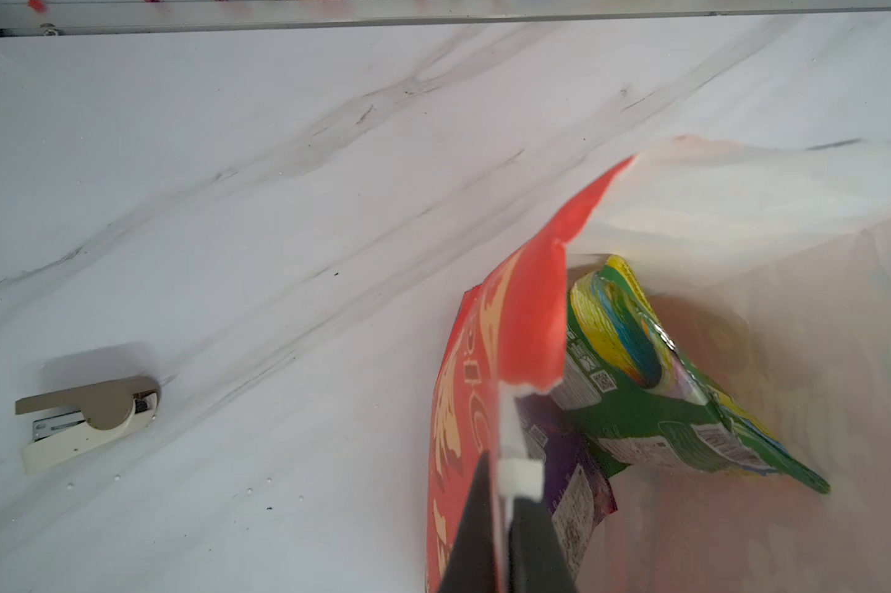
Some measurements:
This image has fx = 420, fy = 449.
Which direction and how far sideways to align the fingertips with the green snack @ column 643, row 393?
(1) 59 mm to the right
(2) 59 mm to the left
1
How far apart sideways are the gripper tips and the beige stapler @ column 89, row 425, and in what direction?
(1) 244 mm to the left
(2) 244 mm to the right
1
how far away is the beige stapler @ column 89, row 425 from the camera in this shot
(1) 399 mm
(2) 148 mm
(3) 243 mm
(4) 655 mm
3
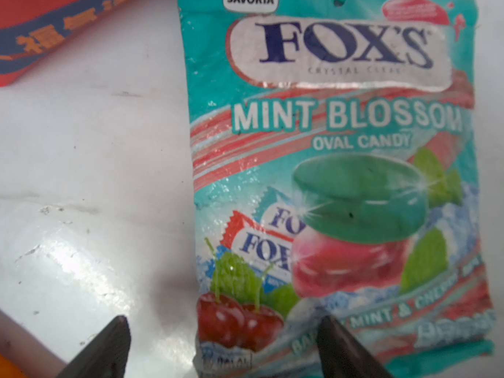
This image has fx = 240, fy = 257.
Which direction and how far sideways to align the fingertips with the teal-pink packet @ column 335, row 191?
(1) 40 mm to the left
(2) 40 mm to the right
2
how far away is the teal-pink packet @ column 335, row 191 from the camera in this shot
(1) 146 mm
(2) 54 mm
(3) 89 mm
3
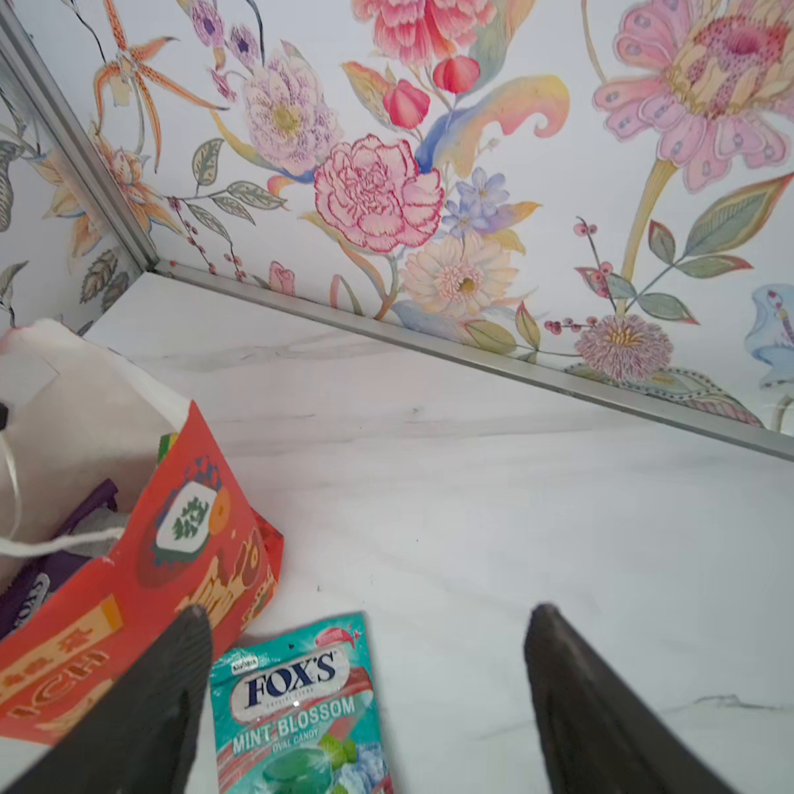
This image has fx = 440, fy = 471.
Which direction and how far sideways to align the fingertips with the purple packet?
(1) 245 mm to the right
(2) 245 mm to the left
2
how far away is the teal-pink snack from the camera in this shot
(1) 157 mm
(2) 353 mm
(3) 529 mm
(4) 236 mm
2
